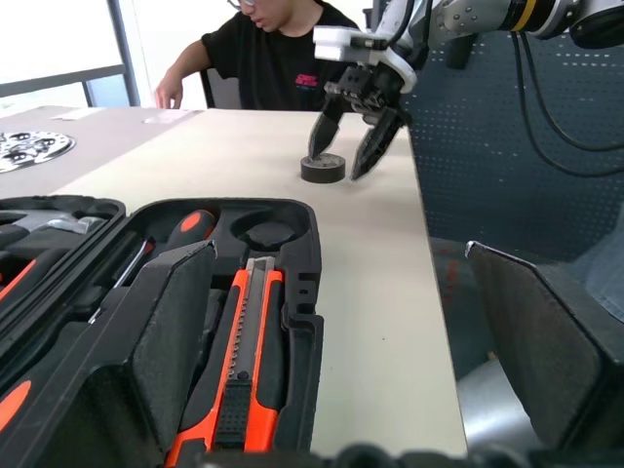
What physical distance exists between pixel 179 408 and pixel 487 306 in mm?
74

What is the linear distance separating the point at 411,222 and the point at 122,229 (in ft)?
0.732

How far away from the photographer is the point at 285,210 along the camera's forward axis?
0.961 ft

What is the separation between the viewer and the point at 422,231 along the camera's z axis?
310 millimetres

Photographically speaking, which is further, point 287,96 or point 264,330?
point 287,96

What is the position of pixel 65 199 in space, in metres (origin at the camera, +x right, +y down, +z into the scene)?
(-0.193, -0.027, 0.300)

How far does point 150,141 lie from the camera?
1.830 feet

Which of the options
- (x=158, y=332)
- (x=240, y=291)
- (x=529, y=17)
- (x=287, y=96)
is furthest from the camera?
(x=287, y=96)

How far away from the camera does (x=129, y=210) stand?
0.351m

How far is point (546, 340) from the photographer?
0.071m

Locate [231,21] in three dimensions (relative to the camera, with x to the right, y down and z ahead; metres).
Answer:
(-0.193, -0.514, 0.922)

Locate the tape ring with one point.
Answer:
[324, 167]

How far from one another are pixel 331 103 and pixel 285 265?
0.750 ft

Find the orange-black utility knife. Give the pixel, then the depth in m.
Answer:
(244, 362), 0.175 m

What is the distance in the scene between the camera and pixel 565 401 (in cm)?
6.6

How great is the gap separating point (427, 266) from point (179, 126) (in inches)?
20.71

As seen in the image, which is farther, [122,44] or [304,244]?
[122,44]

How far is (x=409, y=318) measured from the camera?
0.220 meters

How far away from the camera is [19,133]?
0.571 meters
